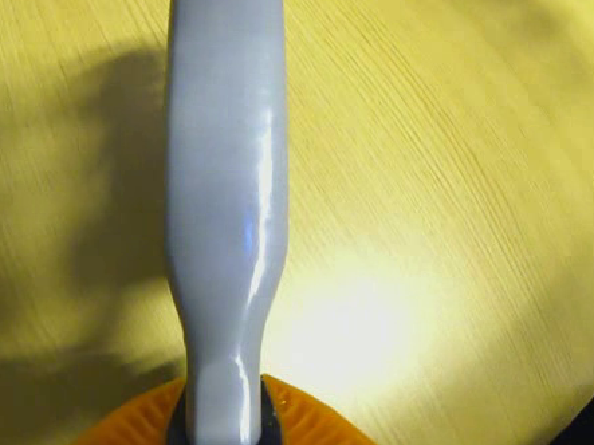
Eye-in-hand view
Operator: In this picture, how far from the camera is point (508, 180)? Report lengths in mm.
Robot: 238 millimetres
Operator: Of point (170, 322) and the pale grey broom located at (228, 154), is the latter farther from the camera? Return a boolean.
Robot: false
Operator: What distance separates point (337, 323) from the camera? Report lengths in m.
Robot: 0.190 metres
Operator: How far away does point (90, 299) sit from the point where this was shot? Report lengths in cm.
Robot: 16.2 centimetres
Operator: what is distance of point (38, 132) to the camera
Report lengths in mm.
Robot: 167 millimetres
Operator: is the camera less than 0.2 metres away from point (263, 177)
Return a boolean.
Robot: true
